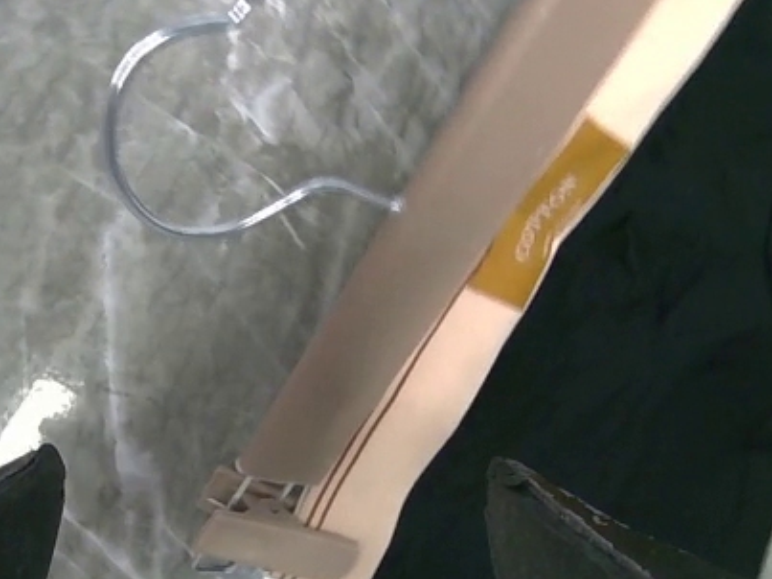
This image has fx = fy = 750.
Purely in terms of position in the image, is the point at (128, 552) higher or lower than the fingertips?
In the image, the point at (128, 552) appears lower than the fingertips.
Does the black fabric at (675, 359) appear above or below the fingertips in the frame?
In the frame, the black fabric at (675, 359) is above the fingertips.
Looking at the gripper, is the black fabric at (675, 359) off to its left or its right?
I'm going with right.
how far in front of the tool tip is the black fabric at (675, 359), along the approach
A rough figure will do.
About 0.12 metres.
